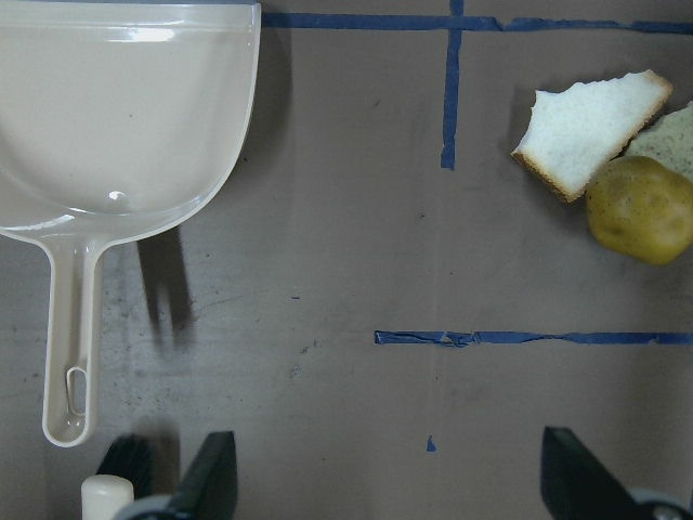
**Question:** As seen from the camera, a string stretched from the handle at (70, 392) to the gripper would run in which direction, left or right?
**Answer:** right

**Question:** After turning the picture upside down, would the handle end up nearer the bottom edge than the cream dustpan?
**Answer:** no

**Question:** If the robot turns its camera a little to the left, does the cream dustpan move toward the middle of the view?
**Answer:** yes

**Question:** Using top-left origin pixel coordinates, which of the cream dustpan or the handle has the maximum vertical coordinate?
**Answer:** the handle

**Question:** If the handle were slid straight up to the top edge of the photo, would it still be in the left half?
**Answer:** yes

**Question:** With the picture turned half a revolution, where would the gripper lie relative to the cream dustpan, right or left?
**Answer:** left

